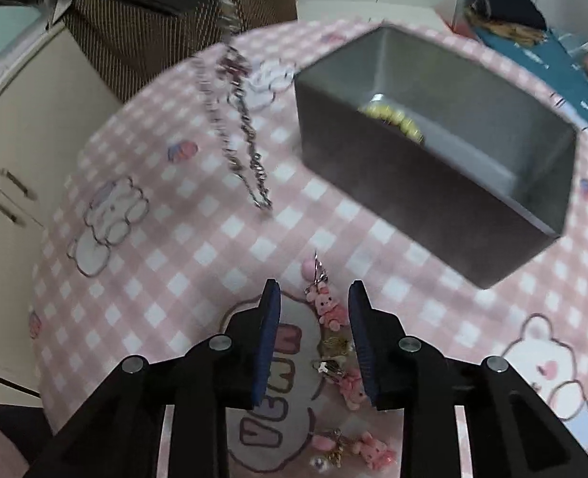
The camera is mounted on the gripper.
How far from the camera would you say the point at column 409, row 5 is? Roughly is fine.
approx. 92 cm
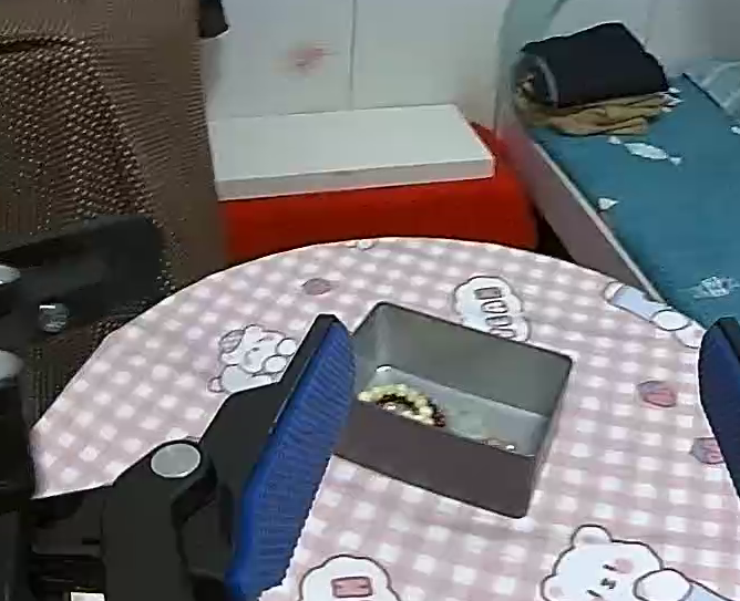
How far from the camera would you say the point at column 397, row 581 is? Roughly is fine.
approx. 39 cm
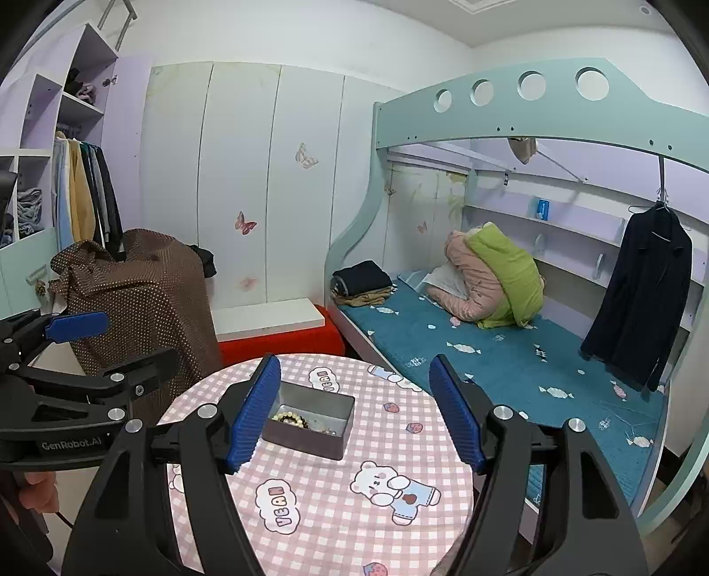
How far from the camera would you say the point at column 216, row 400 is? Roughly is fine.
approx. 47 cm
